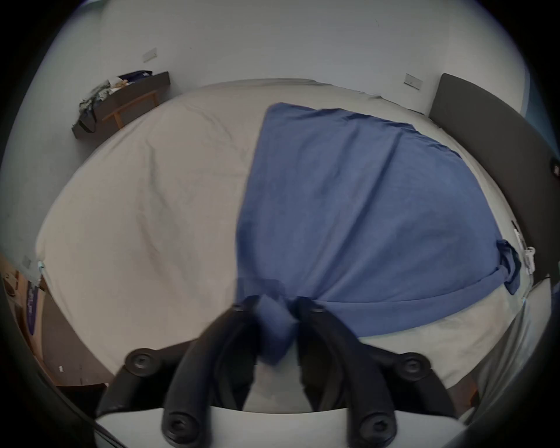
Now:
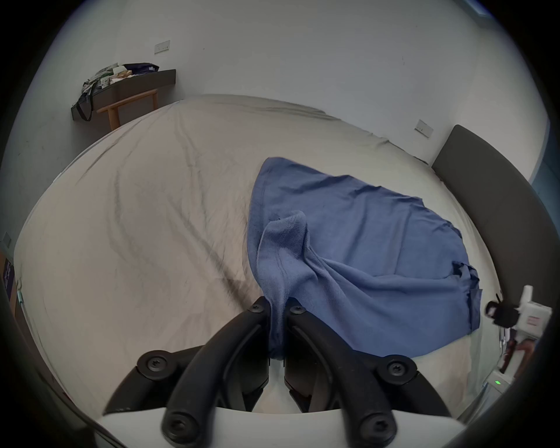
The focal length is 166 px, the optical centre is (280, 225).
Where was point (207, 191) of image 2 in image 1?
[228, 125]
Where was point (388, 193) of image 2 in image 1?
[379, 120]
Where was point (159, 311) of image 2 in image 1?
[196, 184]
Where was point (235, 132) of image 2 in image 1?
[240, 99]
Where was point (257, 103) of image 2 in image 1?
[252, 83]
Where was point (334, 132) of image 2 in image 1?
[325, 92]
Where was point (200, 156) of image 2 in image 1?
[215, 113]
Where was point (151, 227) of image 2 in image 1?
[187, 148]
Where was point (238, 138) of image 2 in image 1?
[243, 101]
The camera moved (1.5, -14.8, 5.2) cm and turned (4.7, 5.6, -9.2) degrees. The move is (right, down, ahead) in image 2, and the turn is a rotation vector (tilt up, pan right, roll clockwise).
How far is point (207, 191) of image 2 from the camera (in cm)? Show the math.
Same point in image 1: (228, 125)
Lens distortion: too large to triangulate
Estimated depth ~ 25.6 cm
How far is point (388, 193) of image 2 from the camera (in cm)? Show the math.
Same point in image 1: (379, 120)
Lens distortion: too large to triangulate
Estimated depth ~ 37.2 cm
